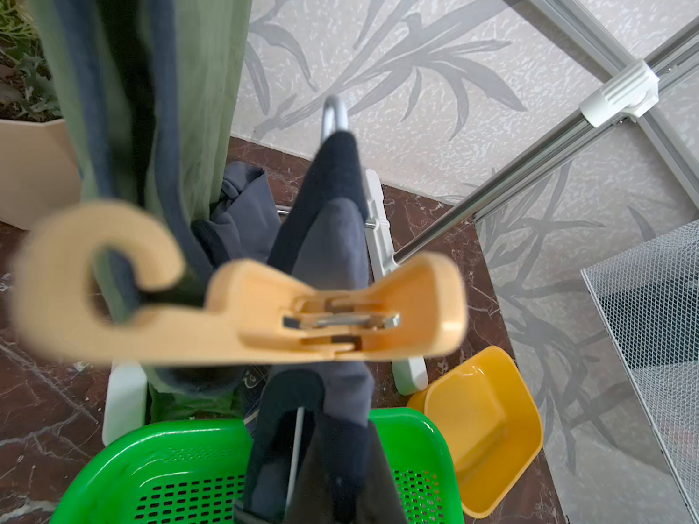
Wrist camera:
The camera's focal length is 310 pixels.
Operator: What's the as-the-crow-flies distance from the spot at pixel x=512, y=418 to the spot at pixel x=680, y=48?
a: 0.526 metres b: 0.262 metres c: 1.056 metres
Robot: a: 0.526 metres
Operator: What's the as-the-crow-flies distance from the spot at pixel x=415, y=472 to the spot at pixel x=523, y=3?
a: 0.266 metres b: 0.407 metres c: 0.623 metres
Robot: c: 0.623 metres
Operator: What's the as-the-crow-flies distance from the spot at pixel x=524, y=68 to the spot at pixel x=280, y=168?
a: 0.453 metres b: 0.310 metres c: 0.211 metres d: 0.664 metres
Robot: a: 0.453 metres
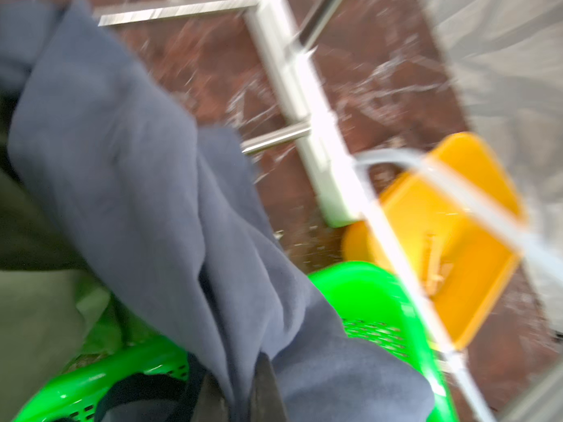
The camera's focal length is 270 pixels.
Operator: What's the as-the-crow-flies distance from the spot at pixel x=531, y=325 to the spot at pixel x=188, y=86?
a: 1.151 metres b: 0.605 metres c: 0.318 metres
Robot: b: 0.605 metres
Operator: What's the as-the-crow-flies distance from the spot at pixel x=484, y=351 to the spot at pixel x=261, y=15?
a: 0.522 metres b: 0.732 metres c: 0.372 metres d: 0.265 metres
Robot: a: 0.522 metres
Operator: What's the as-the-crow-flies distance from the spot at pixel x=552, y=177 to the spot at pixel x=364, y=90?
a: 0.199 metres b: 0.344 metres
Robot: b: 0.344 metres
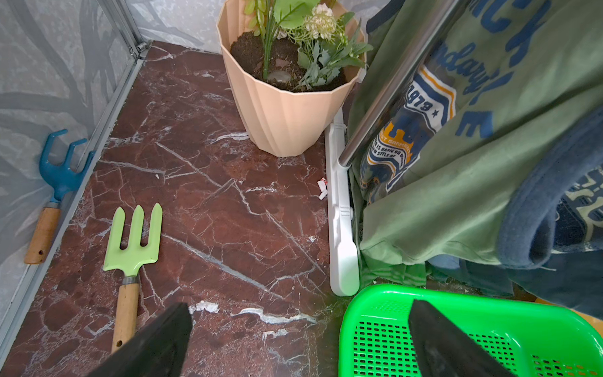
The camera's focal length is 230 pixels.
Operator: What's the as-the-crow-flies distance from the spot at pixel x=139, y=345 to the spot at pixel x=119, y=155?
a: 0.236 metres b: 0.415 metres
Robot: b: 0.415 metres
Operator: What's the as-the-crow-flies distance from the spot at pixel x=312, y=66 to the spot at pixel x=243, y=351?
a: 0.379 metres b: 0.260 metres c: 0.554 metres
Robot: a: 0.379 metres
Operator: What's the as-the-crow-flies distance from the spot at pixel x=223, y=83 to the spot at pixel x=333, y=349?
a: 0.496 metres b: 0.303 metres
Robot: a: 0.496 metres
